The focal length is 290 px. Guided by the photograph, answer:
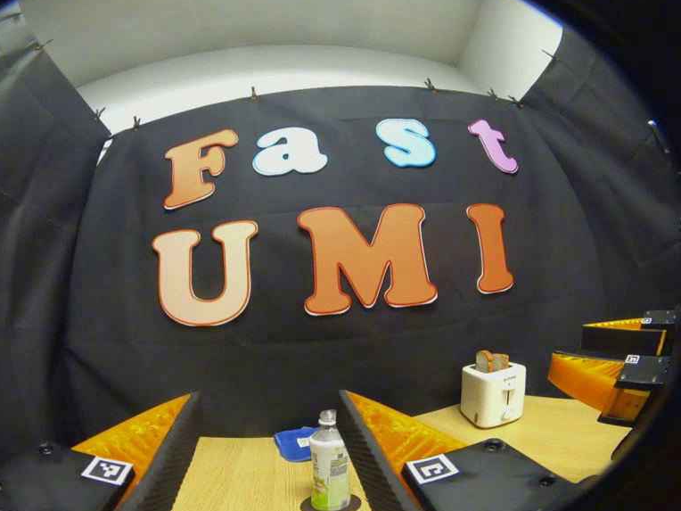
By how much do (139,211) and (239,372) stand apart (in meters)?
0.615

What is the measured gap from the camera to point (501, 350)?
0.689 m

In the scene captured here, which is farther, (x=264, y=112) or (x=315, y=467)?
(x=264, y=112)

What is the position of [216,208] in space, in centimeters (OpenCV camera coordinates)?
(-32.9, -15.1, 70.7)

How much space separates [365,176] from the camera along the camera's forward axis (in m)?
0.781

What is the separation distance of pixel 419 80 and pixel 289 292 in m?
1.395

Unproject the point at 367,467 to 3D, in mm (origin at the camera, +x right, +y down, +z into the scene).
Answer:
(19, 94, 84)

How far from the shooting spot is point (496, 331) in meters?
0.704

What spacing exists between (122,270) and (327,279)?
55.5 cm

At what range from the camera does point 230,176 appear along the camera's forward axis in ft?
2.505

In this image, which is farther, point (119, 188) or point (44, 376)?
point (119, 188)

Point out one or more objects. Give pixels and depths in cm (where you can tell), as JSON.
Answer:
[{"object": "white toaster", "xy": [492, 393], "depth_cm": 47.7}, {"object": "dark round coaster", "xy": [349, 508]}, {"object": "clear water bottle", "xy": [329, 473]}]

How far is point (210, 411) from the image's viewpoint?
1.744 feet

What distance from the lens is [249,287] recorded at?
0.617m

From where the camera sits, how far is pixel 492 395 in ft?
1.561

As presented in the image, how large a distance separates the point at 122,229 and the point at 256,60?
1.221m

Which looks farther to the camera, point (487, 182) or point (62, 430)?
point (487, 182)

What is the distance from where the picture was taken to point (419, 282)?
0.677 metres
